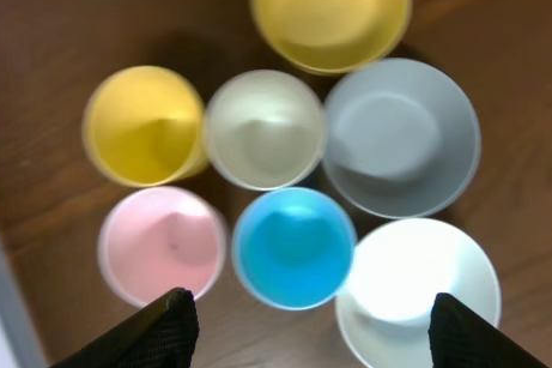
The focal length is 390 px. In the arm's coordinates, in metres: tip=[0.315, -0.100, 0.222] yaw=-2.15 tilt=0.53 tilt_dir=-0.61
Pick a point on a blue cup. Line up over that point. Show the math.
Blue cup: pixel (293, 241)
Going straight down, the gripper lands at: (303, 250)
Error right in the image ≈ -0.008 m
Error up in the image ≈ 0.008 m
Image right, in the arm's axes = (cos(yaw), sin(yaw)) = (cos(-2.15), sin(-2.15)) = (-0.547, -0.837)
Image up, in the arm's axes = (-sin(yaw), cos(yaw)) = (0.837, -0.547)
Move = error right * image right + error up * image up = -0.008 * (-0.547, -0.837) + 0.008 * (0.837, -0.547) = (0.011, 0.002) m
New position = tip + move = (0.315, -0.100) + (0.011, 0.002) = (0.326, -0.098) m
Distance to move = sqrt(0.011^2 + 0.002^2) = 0.011 m
Lined up already (within 0.02 m)? 0.011 < 0.02, so yes
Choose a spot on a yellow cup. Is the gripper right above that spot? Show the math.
Yellow cup: pixel (331, 10)
Going straight down, the gripper lands at: (303, 250)
Error right in the image ≈ 0.022 m
Error up in the image ≈ 0.209 m
Image right, in the arm's axes = (cos(yaw), sin(yaw)) = (cos(-2.15), sin(-2.15)) = (-0.547, -0.837)
Image up, in the arm's axes = (-sin(yaw), cos(yaw)) = (0.837, -0.547)
Move = error right * image right + error up * image up = 0.022 * (-0.547, -0.837) + 0.209 * (0.837, -0.547) = (0.163, -0.133) m
New position = tip + move = (0.315, -0.100) + (0.163, -0.133) = (0.478, -0.233) m
Distance to move = sqrt(0.163^2 + (-0.133)^2) = 0.210 m
Lined up (within 0.02 m)? 0.210 >= 0.02, so no
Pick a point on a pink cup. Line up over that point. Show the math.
Pink cup: pixel (163, 229)
Going straight down, the gripper lands at: (303, 250)
Error right in the image ≈ -0.116 m
Error up in the image ≈ 0.016 m
Image right, in the arm's axes = (cos(yaw), sin(yaw)) = (cos(-2.15), sin(-2.15)) = (-0.547, -0.837)
Image up, in the arm's axes = (-sin(yaw), cos(yaw)) = (0.837, -0.547)
Move = error right * image right + error up * image up = -0.116 * (-0.547, -0.837) + 0.016 * (0.837, -0.547) = (0.077, 0.088) m
New position = tip + move = (0.315, -0.100) + (0.077, 0.088) = (0.392, -0.012) m
Distance to move = sqrt(0.077^2 + 0.088^2) = 0.117 m
Lined up already (within 0.02 m)? 0.117 >= 0.02, so no
